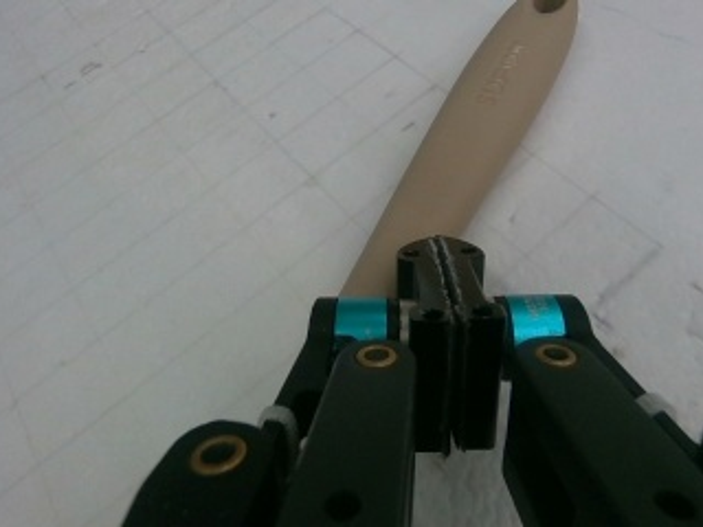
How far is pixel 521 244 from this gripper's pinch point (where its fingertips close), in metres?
0.027

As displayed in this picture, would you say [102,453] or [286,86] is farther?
[286,86]

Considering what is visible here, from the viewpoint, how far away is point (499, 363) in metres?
0.071

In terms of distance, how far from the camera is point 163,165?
15.3cm

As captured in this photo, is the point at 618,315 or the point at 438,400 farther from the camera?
the point at 618,315

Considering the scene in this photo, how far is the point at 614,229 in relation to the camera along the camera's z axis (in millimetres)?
110

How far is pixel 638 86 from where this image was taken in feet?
0.418

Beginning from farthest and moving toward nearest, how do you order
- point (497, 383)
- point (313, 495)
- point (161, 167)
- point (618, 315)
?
point (161, 167) → point (618, 315) → point (497, 383) → point (313, 495)

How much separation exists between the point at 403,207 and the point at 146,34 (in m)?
0.148

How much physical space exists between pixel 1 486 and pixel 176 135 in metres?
0.105

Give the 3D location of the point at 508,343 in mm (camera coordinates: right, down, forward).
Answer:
(24, 12, 72)

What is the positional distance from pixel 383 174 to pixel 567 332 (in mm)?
75

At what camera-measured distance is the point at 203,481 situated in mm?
52

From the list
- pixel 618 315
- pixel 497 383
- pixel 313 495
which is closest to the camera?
pixel 313 495

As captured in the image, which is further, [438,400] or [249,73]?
[249,73]

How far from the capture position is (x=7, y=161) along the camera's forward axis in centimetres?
17.0

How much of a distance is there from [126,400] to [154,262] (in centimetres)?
3.8

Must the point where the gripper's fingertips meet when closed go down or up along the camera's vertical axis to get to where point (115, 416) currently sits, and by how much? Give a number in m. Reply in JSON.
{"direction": "down", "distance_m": 0.030}

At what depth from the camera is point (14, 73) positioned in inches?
7.64

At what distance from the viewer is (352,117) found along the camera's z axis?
5.72 inches

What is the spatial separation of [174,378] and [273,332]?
26mm

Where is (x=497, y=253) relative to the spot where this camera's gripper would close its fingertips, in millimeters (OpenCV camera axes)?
(19, -9, 3)

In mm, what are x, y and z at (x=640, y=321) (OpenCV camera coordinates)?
(63, 13, 99)

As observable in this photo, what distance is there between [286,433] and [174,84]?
146mm

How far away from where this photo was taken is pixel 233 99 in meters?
0.160

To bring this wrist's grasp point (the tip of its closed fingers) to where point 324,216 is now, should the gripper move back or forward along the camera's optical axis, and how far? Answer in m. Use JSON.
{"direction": "forward", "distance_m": 0.019}

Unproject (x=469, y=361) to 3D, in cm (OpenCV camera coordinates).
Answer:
(1.8, 1.5, 7.1)
